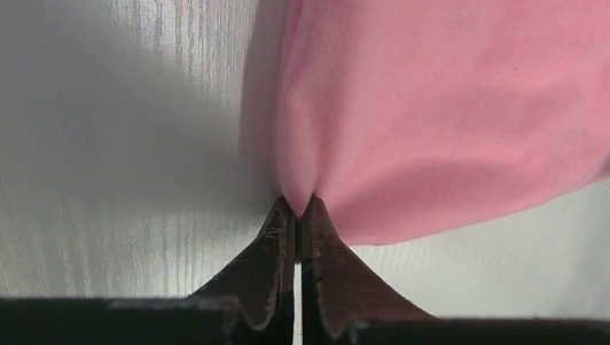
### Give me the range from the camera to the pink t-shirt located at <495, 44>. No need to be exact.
approximately 15 centimetres

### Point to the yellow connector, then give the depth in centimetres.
not visible

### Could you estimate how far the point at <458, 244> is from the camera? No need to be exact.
approximately 23 centimetres

